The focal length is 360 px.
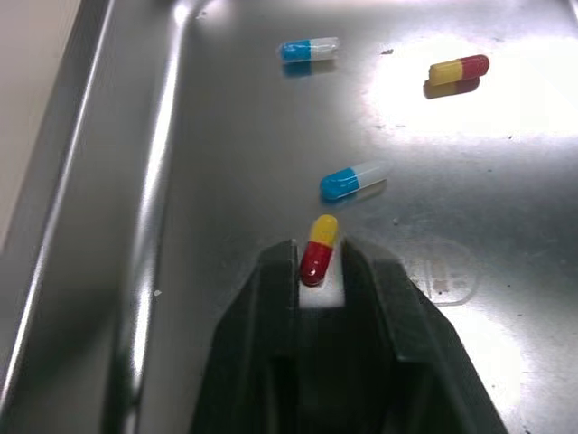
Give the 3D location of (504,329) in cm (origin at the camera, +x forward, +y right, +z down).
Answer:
(9.1, 5.5, 2.8)

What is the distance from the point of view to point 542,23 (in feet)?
0.433

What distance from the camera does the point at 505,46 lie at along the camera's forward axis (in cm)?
12.9

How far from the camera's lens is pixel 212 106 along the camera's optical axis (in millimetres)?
127

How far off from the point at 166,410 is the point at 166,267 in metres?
0.038

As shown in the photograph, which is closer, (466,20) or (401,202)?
(401,202)

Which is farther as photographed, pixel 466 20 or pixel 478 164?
pixel 466 20

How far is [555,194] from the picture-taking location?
0.104m

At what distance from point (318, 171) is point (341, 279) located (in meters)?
0.036

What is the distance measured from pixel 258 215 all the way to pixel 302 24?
8.4cm

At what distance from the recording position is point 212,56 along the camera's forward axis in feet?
0.450

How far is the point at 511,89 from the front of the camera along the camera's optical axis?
0.121 metres

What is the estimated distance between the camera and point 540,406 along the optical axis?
3.28 inches

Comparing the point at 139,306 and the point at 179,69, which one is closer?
the point at 139,306

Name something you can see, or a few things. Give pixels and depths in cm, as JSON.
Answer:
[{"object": "red-yellow capsule", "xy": [319, 244], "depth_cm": 10.1}, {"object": "blue-white capsule", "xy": [354, 182], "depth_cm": 10.8}]

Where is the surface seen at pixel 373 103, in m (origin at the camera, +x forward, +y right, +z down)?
(0.123, 0.029, -0.040)

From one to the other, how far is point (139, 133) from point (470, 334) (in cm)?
11.7

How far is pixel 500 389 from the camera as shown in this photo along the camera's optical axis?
8.6 cm
